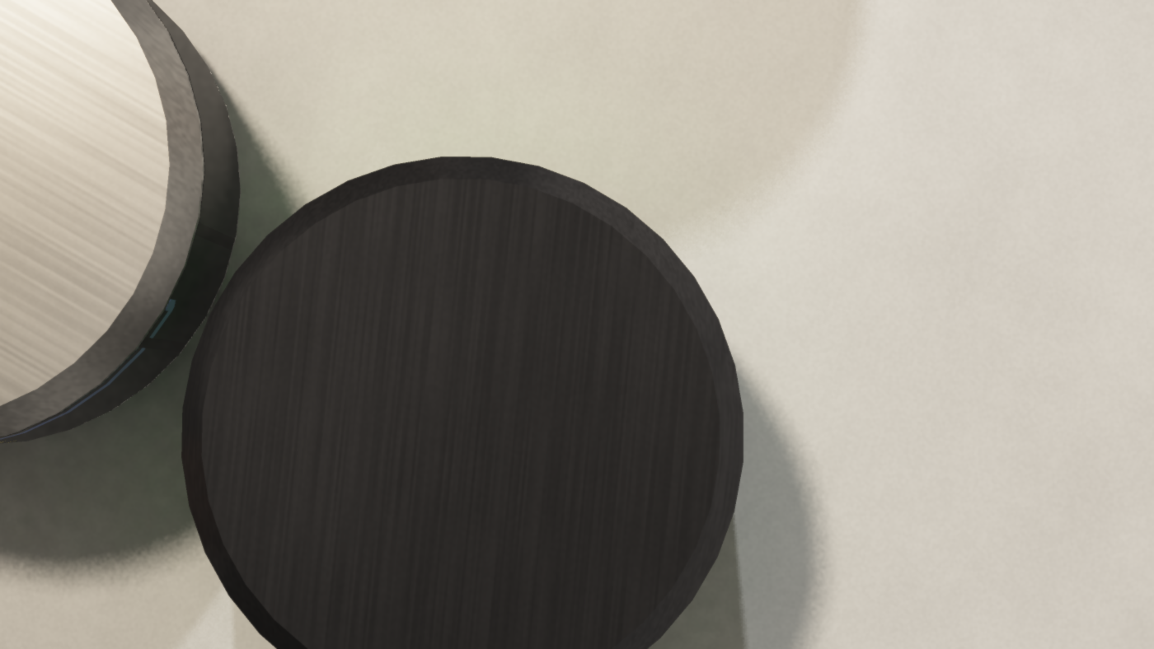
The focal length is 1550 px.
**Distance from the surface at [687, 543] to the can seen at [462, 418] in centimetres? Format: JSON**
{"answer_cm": 3.8}

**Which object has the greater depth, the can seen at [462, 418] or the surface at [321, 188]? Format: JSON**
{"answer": "surface at [321, 188]"}

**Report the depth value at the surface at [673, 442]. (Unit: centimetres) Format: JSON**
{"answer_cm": 22.9}

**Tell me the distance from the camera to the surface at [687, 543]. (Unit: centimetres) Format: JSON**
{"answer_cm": 22.9}

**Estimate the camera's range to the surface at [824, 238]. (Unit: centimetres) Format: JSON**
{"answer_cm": 26.6}

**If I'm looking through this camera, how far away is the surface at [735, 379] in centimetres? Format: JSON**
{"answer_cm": 23.4}

